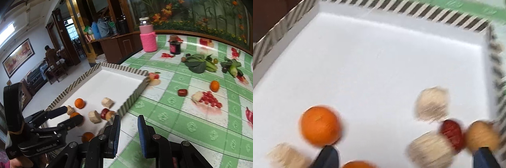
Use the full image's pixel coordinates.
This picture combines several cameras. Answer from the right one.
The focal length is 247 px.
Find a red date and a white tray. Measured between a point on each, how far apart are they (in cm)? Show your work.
Red date: at (452, 132), depth ≈ 18.1 cm
White tray: at (368, 54), depth ≈ 25.6 cm
Offset in the image plane ≈ 10.3 cm
Depth offset = 25.6 − 18.1 = 7.5 cm
Straight-line distance = √(offset in the image plane² + depth offset²) = √(10.3² + 7.5²) = 12.7 cm
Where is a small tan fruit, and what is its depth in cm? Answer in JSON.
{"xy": [482, 136], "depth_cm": 17.3}
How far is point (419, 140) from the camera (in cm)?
16.3
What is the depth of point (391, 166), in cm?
17.1
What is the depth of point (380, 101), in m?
0.213
